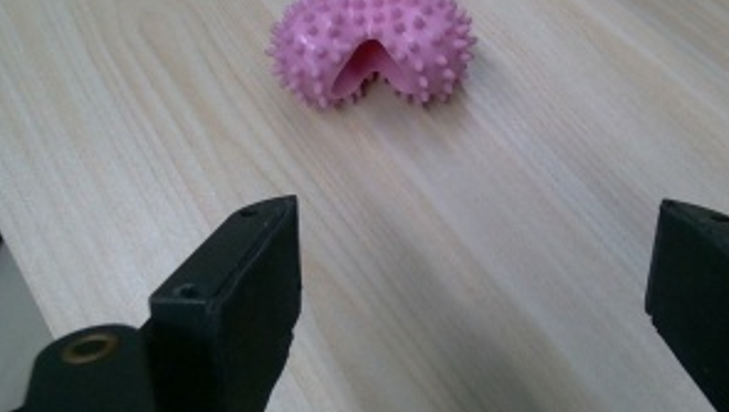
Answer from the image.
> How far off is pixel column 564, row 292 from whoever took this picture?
14 cm
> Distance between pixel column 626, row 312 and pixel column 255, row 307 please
11 cm
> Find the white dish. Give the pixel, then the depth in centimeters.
White dish not visible
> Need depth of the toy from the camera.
16 cm
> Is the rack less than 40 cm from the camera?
Not in frame
